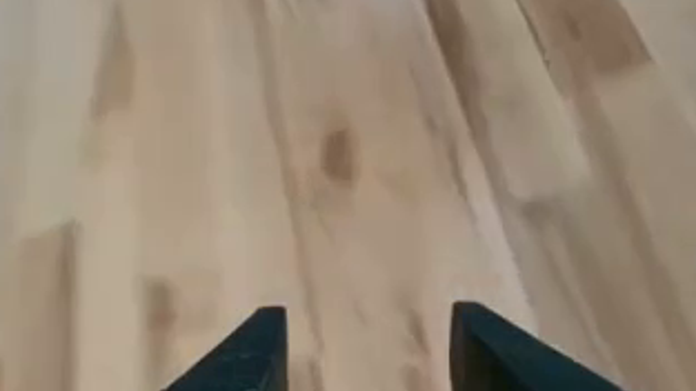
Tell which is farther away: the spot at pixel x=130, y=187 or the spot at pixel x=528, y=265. The spot at pixel x=130, y=187
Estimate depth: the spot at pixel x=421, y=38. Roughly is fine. Approximately 39 centimeters
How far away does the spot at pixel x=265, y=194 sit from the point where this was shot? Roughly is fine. Approximately 37 centimeters
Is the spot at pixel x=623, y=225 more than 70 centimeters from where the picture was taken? No
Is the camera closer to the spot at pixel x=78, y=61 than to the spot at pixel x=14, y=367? No
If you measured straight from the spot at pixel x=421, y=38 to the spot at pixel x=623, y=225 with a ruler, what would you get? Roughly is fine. Approximately 15 centimeters
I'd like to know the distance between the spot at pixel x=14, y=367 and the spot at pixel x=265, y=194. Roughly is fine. Approximately 16 centimeters
